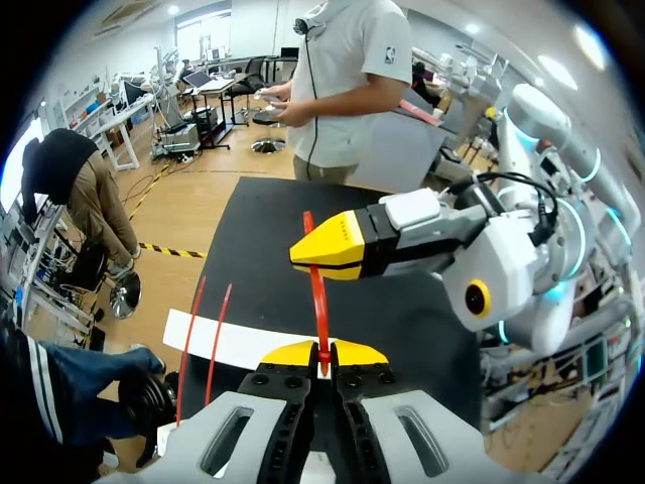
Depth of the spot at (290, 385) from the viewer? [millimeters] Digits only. 61
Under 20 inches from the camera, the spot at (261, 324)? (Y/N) Y
